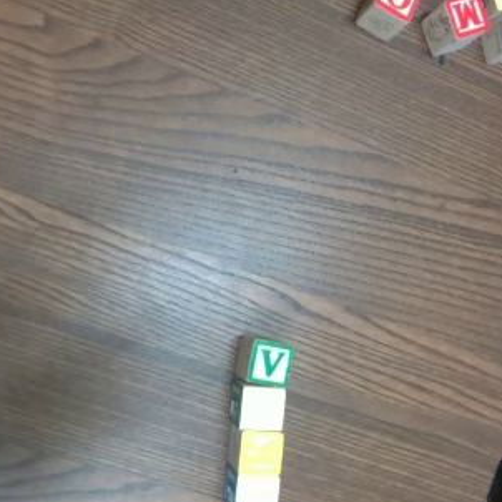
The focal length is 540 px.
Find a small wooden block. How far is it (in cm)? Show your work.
Pixel: (258, 403)
Edge pixels: (231, 403), (285, 409)
Size in pixels = √((285 - 231)² + (409 - 403)²) = 54 px
Real size ≈ 3.7 cm
Distance from the camera = focal length · real size / size in pixels = 540 · 3.7 / 54 = 37.0 cm
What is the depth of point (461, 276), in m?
0.427
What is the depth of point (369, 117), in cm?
41.1
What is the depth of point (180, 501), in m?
0.387
